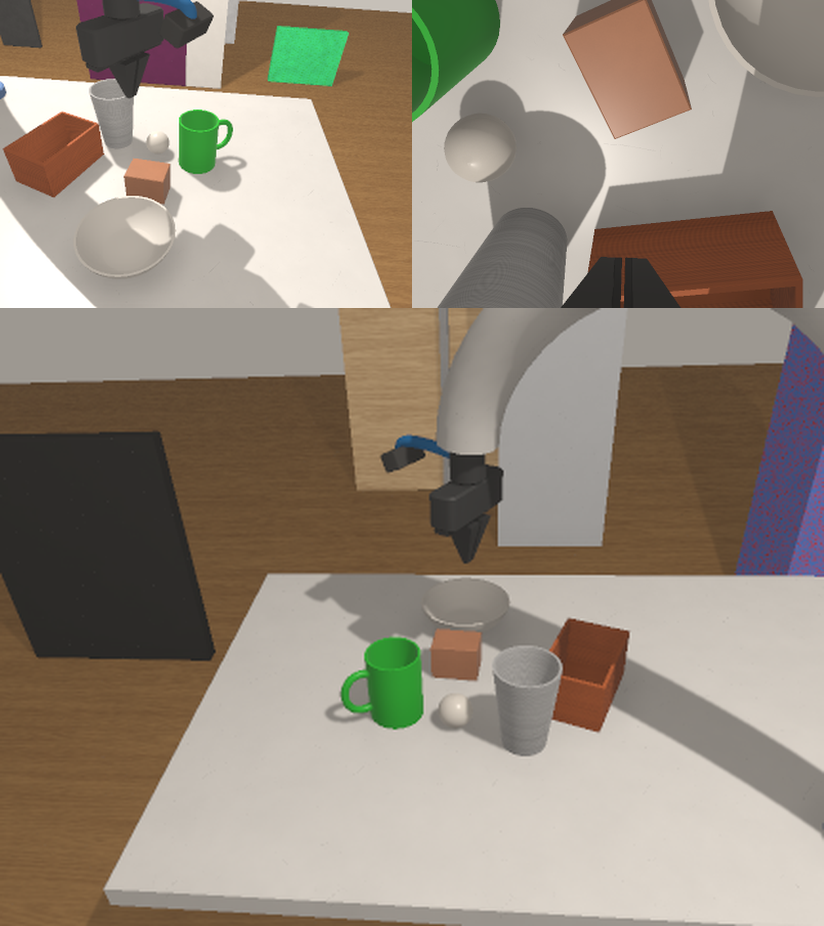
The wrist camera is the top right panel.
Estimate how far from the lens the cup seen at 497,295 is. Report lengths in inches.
Around 9.6 inches.
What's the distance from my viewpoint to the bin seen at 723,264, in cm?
I'd say 28.4 centimetres.
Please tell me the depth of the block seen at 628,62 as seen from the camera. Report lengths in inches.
Close to 9.1 inches.
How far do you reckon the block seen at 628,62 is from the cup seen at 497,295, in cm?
Around 13.7 centimetres.
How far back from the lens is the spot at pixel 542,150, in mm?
312 millimetres or so.
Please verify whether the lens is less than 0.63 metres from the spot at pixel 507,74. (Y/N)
Y.
